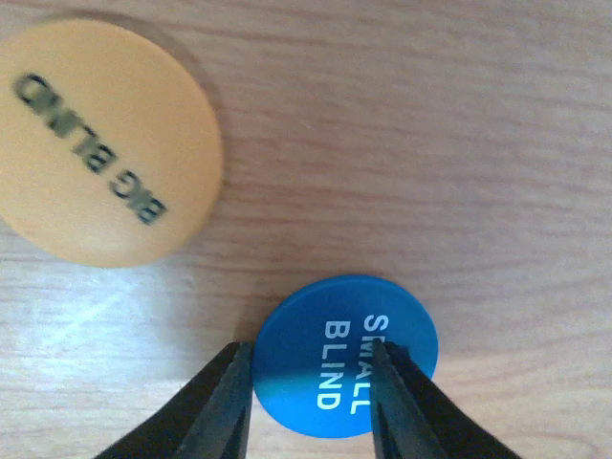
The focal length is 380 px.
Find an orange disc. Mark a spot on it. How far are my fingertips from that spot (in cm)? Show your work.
Where the fingertips would meet: pixel (310, 361), depth: about 9.5 cm
Orange disc: pixel (111, 155), depth: about 7.5 cm
Forward = object depth - fingertip depth = 7.5 - 9.5 = -2.0 cm
Right of the fingertips: about -4.0 cm
Down from the fingertips: about -4.9 cm
Straight-line distance = sqrt(forward^2 + right^2 + down^2) = sqrt((-2.0)^2 + (-4.0)^2 + (-4.9)^2) = 6.6 cm
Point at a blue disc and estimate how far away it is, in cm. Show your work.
Position in the image: (313, 346)
Edges: (271, 415), (409, 293)
Apparent size = sqrt((409 - 271)^2 + (415 - 293)^2) = 184 px
True size: about 4.7 cm
Depth = focal length * true size / apparent size = 380 * 4.7 / 184 = 9.7 cm
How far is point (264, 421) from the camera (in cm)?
10.4
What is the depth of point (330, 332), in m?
0.091
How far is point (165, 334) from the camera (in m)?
0.093
